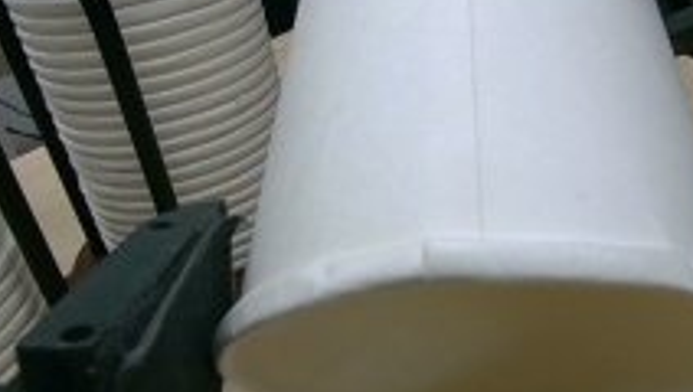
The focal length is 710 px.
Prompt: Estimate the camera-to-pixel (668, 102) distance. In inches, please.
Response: approximately 3.1 inches

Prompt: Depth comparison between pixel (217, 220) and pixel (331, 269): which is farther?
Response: pixel (217, 220)

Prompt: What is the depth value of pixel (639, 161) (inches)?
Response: approximately 2.7 inches

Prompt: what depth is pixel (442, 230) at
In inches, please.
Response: approximately 2.5 inches

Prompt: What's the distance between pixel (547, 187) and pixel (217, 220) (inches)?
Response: approximately 1.8 inches

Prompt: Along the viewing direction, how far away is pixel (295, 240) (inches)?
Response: approximately 2.9 inches

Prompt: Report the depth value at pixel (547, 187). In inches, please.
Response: approximately 2.6 inches

